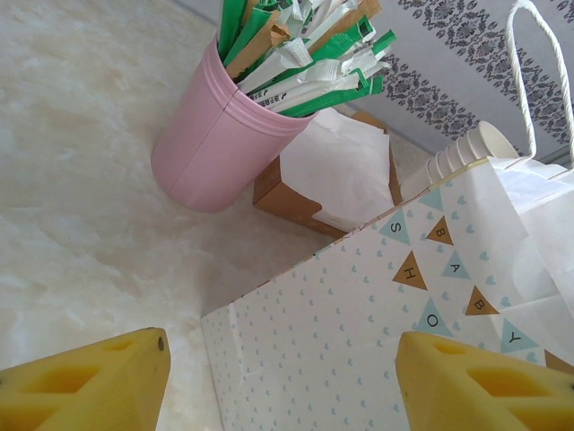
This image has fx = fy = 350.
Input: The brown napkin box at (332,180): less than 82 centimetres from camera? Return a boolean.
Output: True
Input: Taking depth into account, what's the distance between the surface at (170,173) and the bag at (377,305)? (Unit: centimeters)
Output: 24.3
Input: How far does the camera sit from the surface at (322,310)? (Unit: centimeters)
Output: 20.4
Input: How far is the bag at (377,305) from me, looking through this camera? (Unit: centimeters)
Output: 17.4
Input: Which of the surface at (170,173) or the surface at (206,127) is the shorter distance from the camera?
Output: surface at (206,127)
